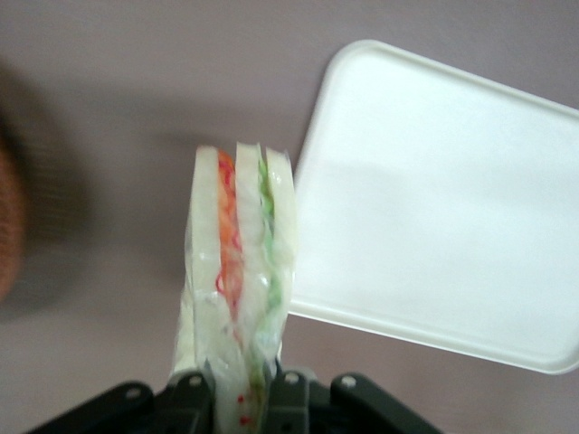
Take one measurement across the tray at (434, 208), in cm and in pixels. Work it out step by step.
Real size ≈ 27.9 cm
Edge pixels: (419, 344), (482, 78)
Apparent size = √((482 - 419)² + (344 - 78)²) = 273 px
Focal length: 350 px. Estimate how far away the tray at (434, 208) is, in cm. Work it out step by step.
Depth = focal length × real size / apparent size = 350 × 27.9 / 273 = 35.8 cm
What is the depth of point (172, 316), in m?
0.380
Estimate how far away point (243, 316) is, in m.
0.136
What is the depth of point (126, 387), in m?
0.109
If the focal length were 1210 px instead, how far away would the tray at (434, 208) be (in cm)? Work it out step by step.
Depth = focal length × real size / apparent size = 1210 × 27.9 / 273 = 123.7 cm
